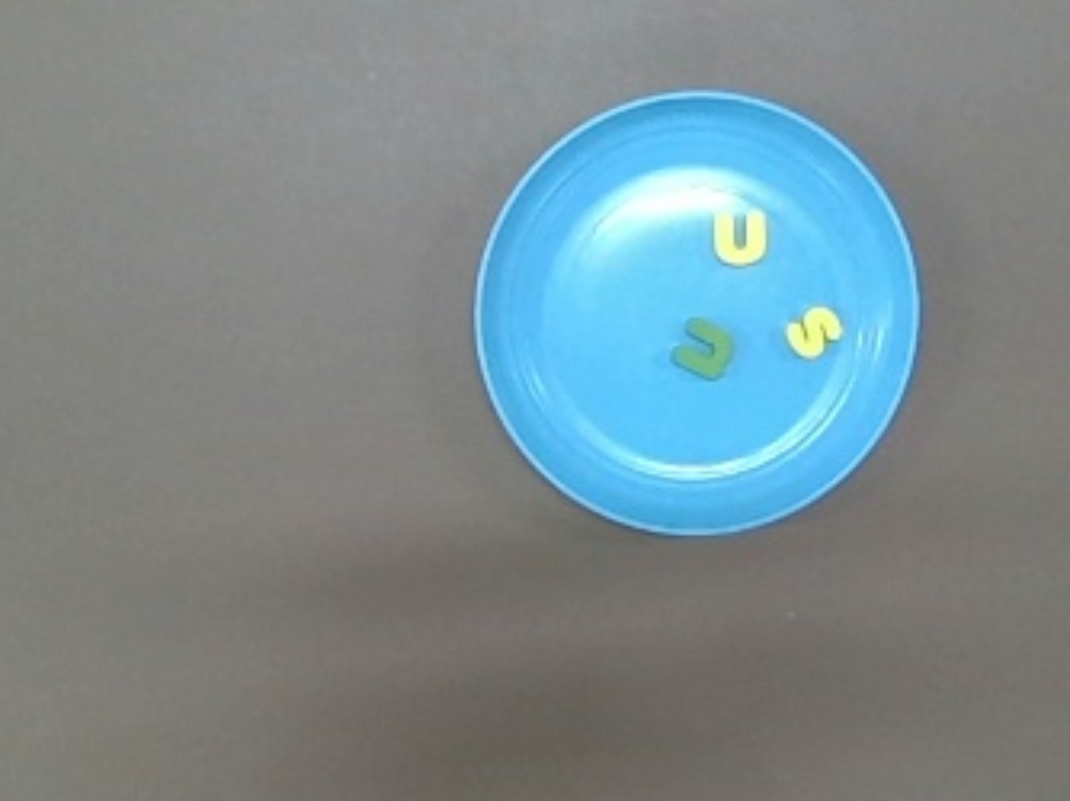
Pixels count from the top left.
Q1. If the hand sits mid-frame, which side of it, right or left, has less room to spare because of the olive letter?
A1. right

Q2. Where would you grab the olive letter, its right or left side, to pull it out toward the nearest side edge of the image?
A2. right

